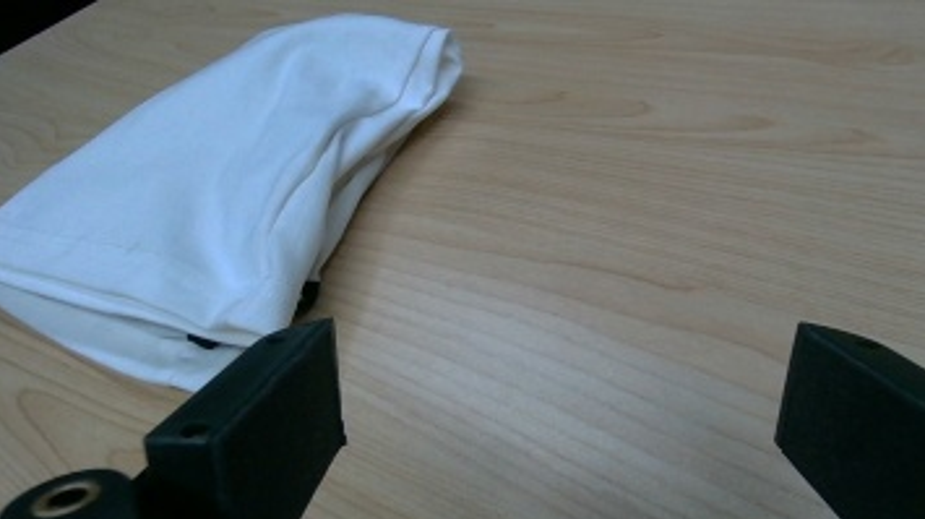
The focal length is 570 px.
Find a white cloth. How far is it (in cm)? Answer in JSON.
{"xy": [160, 241], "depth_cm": 20.6}
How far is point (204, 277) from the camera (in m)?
0.195
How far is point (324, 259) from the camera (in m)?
0.212
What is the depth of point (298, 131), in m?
0.226
